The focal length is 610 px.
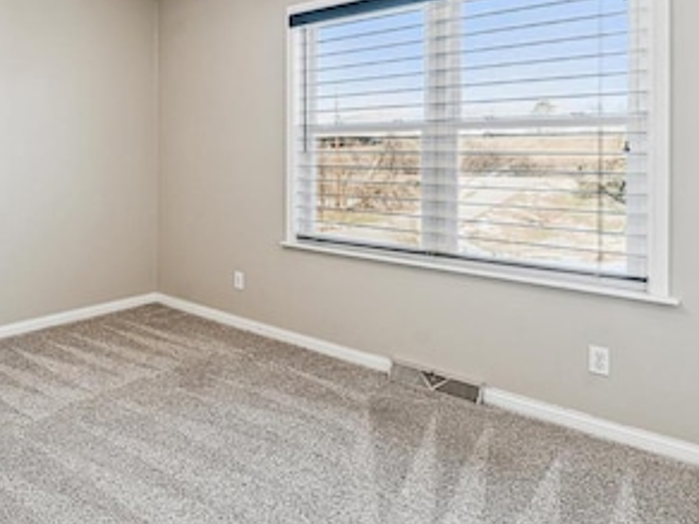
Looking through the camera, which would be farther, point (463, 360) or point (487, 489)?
point (463, 360)

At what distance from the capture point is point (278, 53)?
3778 mm

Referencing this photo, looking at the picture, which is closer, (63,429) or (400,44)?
(63,429)

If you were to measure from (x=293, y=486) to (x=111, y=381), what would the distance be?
1.25m

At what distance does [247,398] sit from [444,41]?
6.79 ft

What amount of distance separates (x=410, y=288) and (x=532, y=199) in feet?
2.50

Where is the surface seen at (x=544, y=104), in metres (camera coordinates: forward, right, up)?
(3.08, 0.85, 0.75)

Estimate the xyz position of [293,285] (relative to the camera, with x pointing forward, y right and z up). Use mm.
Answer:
(3954, -388, -139)

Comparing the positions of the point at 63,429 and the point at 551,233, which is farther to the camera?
the point at 551,233

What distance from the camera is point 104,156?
4093mm

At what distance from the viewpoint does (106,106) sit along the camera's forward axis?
4.04 m

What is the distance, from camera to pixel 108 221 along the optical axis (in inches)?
166

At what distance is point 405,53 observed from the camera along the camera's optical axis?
3.42 m

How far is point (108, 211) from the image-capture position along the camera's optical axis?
4.20m

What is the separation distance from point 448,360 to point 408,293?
0.38 metres

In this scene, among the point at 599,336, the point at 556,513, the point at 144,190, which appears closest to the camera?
the point at 556,513

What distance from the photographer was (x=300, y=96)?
3.80 metres

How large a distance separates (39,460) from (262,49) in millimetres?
2726

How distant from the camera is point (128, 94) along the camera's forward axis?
418cm

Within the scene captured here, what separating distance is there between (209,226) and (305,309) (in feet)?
3.12

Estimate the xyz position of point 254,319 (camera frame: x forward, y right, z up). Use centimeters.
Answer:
(416, -66, -37)

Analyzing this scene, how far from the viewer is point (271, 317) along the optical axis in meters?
4.08

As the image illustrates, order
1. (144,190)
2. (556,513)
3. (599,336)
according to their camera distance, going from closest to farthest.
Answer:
1. (556,513)
2. (599,336)
3. (144,190)
